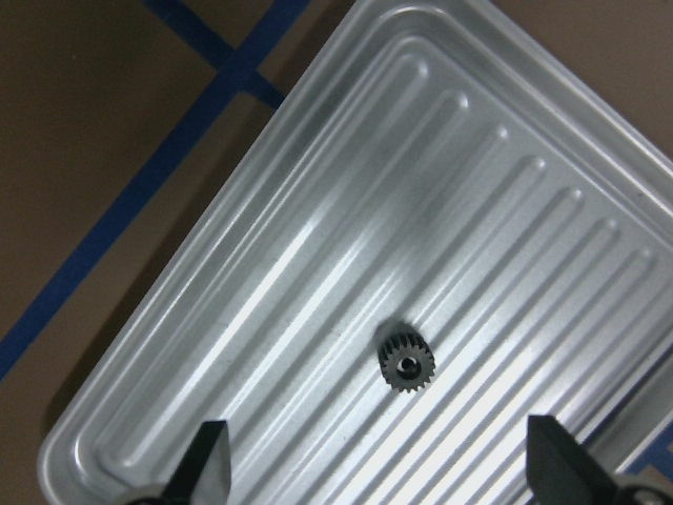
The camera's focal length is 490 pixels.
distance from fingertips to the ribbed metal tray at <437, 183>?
Around 9.3 cm to the ribbed metal tray at <437, 183>.
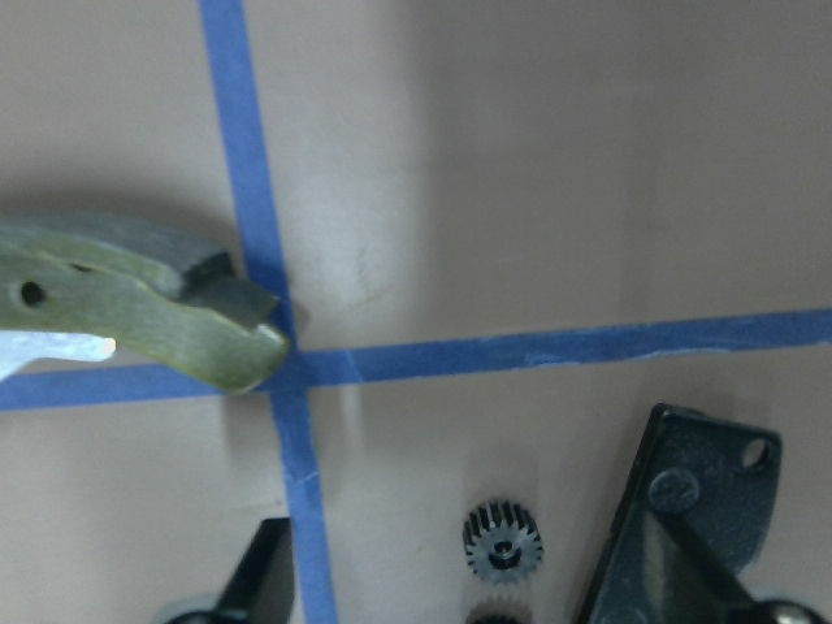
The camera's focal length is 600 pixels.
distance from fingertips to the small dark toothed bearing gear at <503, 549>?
Around 1.9 cm to the small dark toothed bearing gear at <503, 549>.
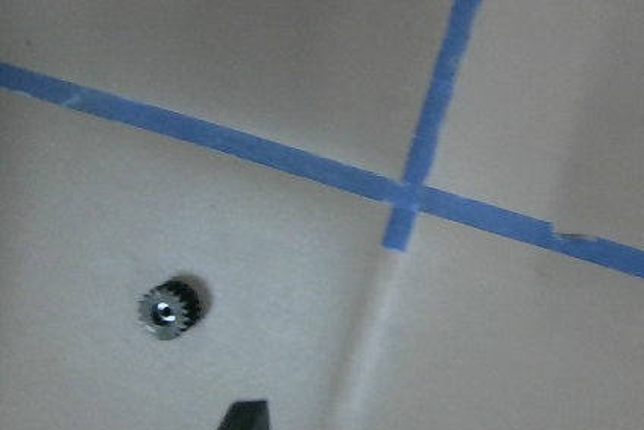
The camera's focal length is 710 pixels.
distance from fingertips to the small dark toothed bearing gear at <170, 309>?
Around 16.7 cm to the small dark toothed bearing gear at <170, 309>.
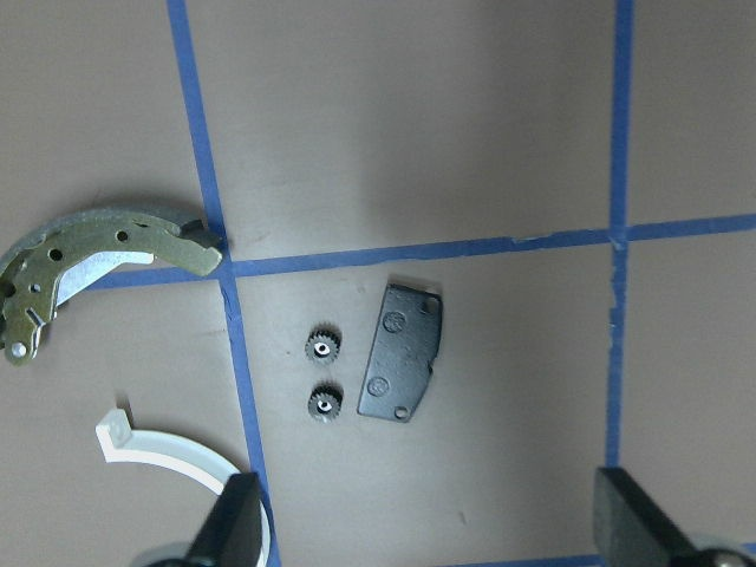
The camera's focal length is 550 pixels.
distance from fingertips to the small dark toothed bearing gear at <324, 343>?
Around 19.1 cm to the small dark toothed bearing gear at <324, 343>.
